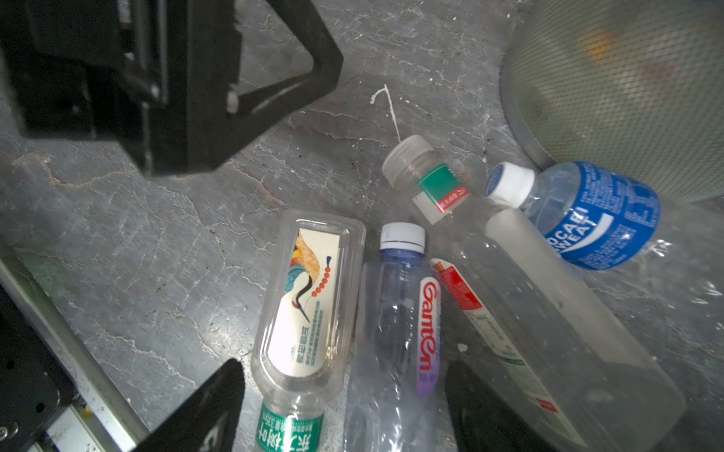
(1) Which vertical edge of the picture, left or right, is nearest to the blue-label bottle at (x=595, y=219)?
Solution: right
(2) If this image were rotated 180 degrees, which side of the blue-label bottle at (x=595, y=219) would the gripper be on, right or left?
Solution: right
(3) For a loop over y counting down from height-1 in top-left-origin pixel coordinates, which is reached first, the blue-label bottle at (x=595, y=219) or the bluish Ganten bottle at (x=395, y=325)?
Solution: the bluish Ganten bottle
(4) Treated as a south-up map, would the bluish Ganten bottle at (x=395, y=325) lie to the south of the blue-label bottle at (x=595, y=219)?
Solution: no
